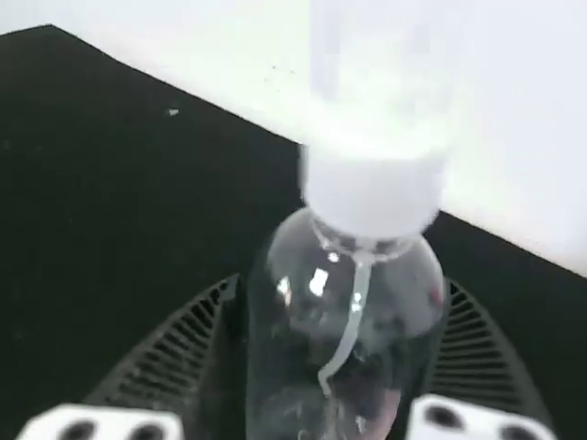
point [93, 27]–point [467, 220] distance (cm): 33.7
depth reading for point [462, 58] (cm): 22.5
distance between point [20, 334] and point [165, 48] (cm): 23.9
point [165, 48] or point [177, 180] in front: point [177, 180]
